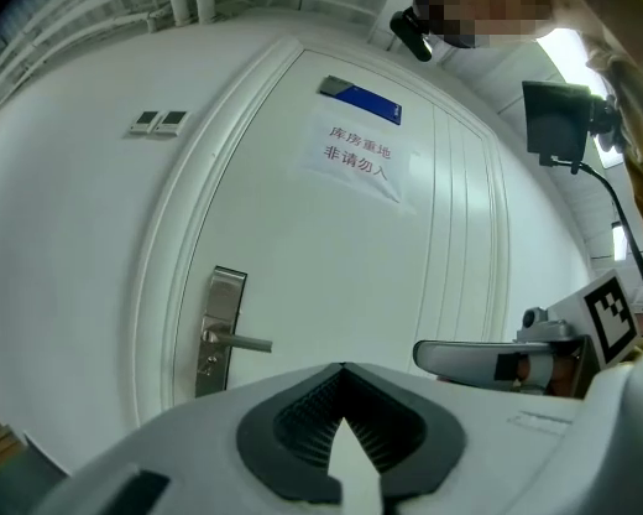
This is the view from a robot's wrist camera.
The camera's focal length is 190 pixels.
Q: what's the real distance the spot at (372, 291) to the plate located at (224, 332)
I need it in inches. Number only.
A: 13.5
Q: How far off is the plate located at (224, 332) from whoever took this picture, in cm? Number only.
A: 34.7
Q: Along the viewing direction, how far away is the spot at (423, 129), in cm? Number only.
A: 55.8
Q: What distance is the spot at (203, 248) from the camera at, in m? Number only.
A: 0.375
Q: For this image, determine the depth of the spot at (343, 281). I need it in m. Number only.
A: 0.419
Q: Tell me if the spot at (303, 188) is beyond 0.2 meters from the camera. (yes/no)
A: yes
